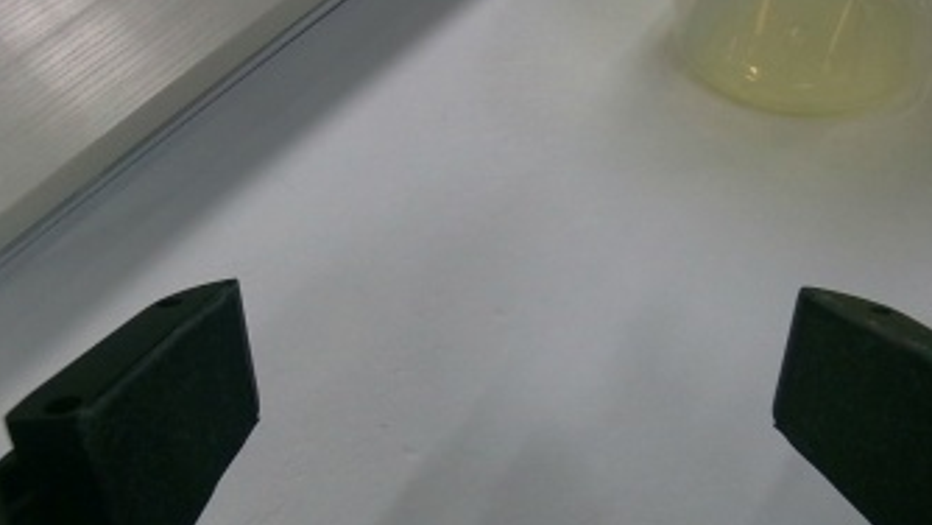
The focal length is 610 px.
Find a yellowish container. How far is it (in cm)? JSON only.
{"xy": [799, 46], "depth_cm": 19.5}
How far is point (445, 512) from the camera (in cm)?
13.7
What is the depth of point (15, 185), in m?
0.186
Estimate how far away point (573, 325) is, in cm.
15.6
